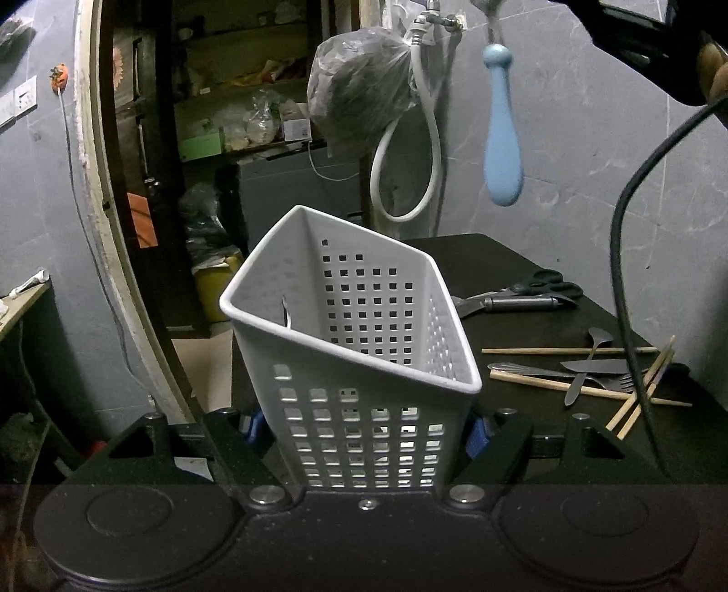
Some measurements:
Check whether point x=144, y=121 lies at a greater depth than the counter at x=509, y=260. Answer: Yes.
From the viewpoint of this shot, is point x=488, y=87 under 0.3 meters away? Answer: No.
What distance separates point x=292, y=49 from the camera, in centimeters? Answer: 141.0
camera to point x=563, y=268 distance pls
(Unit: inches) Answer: 18.5
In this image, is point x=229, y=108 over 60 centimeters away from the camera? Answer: Yes.
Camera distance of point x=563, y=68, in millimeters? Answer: 330
